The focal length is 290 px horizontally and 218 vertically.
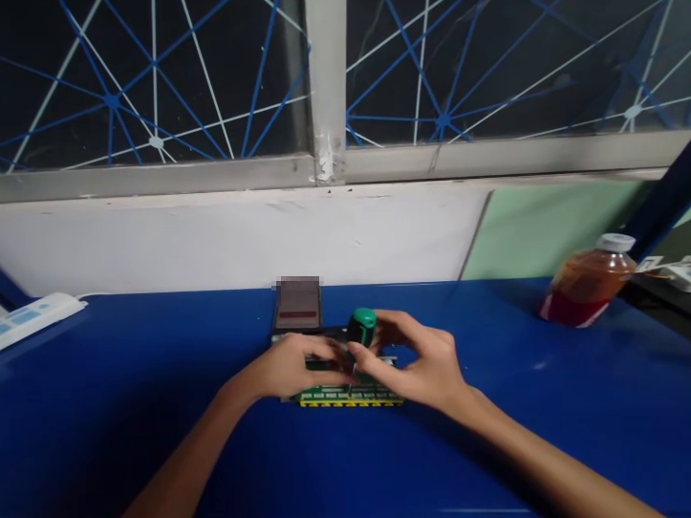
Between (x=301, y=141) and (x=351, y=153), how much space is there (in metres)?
0.103

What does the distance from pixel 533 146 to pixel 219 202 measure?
0.557m

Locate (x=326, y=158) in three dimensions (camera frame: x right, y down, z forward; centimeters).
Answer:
(-3.5, -21.7, 47.6)

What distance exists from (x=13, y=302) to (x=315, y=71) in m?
0.804

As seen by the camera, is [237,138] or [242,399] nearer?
[242,399]

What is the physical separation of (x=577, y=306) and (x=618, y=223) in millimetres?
229

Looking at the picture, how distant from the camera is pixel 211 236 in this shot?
0.488 meters

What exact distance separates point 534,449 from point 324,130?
52.5cm

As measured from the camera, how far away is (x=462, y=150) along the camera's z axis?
1.797 feet

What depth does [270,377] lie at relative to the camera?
27.6 centimetres

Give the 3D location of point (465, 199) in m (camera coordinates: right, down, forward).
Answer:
(0.184, -0.124, 0.496)

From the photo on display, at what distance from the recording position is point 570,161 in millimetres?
590

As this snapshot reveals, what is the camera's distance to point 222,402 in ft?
0.863

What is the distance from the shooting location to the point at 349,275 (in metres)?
0.584

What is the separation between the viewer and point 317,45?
37.0 centimetres

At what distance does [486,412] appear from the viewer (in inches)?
10.69

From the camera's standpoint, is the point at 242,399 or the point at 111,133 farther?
the point at 111,133

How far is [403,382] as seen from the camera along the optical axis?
0.840ft

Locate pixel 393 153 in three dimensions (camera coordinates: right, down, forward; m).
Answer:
(0.082, -0.249, 0.536)

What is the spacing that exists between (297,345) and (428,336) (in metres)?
0.127

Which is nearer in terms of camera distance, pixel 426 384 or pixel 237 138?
pixel 426 384
